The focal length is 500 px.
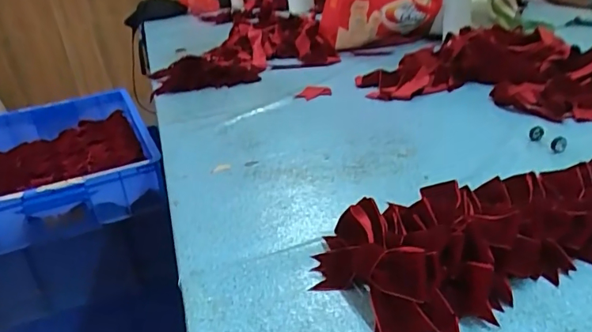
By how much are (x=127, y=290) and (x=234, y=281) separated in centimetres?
82.1

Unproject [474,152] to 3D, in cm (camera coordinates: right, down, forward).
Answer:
(25.3, -1.9, 70.5)

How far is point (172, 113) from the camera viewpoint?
39.86 inches

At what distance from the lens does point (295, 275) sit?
1.569ft

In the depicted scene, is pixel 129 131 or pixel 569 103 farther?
pixel 129 131

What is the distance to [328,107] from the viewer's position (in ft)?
3.13

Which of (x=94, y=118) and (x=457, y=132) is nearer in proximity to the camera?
(x=457, y=132)

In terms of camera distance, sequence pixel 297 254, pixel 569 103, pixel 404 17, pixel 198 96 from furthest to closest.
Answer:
pixel 404 17 > pixel 198 96 > pixel 569 103 > pixel 297 254

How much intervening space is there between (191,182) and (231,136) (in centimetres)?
17.4

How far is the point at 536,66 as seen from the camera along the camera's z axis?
2.952 feet

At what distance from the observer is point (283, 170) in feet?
2.30

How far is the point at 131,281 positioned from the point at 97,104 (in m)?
0.56

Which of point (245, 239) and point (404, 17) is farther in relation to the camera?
point (404, 17)

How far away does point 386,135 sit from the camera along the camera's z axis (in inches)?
30.65

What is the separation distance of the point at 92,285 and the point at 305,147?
72.4 cm

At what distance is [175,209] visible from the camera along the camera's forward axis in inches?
25.61

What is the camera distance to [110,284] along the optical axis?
1191 mm

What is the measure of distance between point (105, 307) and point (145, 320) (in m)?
0.10

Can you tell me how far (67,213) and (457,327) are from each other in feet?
2.69

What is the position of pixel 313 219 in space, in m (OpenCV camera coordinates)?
(0.020, 0.061, 0.572)

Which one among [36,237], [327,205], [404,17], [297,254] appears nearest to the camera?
[297,254]

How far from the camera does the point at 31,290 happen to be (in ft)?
3.86

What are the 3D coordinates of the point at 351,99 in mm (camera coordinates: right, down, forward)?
(109, -130, 970)
